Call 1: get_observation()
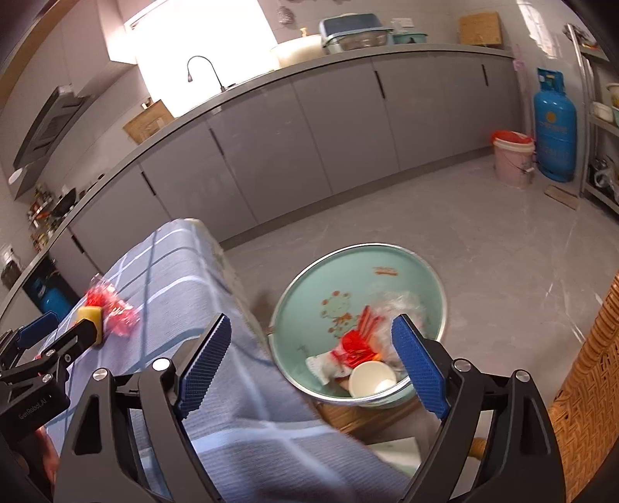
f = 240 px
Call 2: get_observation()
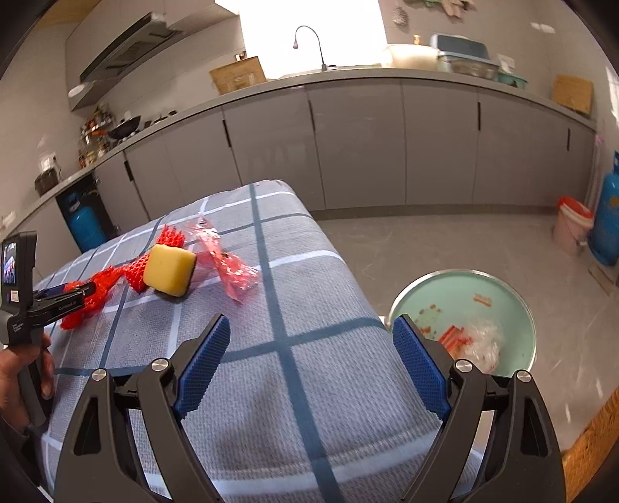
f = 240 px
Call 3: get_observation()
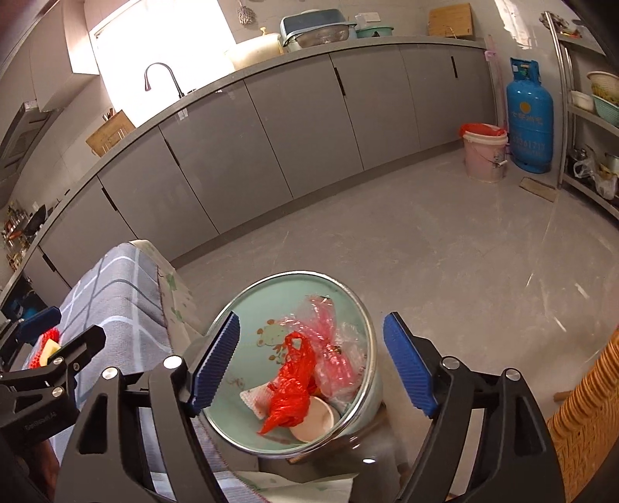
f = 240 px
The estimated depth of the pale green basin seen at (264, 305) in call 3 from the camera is 32.8 cm.
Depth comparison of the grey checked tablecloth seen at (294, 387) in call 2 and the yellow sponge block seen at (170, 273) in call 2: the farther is the yellow sponge block.
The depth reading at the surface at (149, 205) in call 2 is 134.8 cm.
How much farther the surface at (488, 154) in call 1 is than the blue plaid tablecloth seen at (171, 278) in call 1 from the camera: 91.9 cm.
